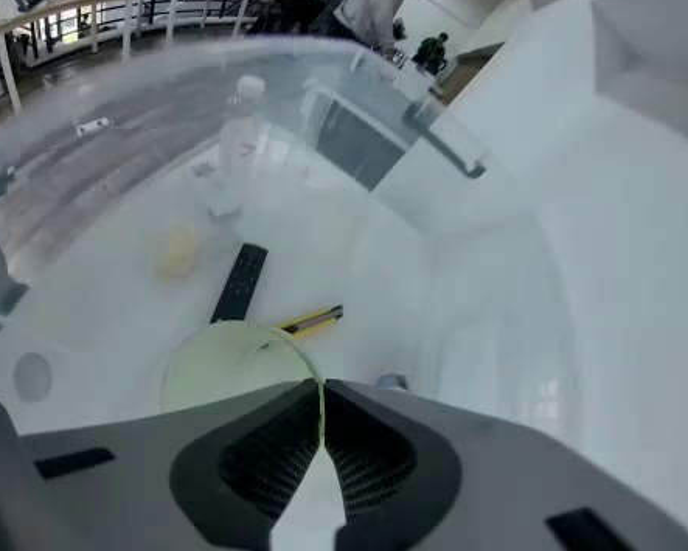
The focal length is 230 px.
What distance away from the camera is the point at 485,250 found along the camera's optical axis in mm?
447

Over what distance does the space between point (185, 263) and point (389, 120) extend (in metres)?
0.429

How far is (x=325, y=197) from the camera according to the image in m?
0.509

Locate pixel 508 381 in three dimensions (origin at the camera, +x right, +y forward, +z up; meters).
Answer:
(0.223, 0.272, -0.140)

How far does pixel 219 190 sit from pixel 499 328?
1.650 feet

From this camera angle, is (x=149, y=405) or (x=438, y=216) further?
(x=438, y=216)

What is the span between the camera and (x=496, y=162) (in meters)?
0.360

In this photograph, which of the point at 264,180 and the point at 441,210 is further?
the point at 441,210

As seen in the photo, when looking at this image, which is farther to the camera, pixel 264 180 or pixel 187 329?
pixel 264 180

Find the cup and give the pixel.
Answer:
(229,367)

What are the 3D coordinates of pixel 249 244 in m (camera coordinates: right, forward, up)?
(-0.152, 0.358, 0.050)

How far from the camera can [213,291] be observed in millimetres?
312

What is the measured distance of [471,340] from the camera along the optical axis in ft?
1.206

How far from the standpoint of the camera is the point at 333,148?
20.12 inches

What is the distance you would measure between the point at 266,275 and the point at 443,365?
34.0 centimetres

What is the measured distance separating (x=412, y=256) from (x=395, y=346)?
228mm

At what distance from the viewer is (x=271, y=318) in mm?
341

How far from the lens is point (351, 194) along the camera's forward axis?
555 mm
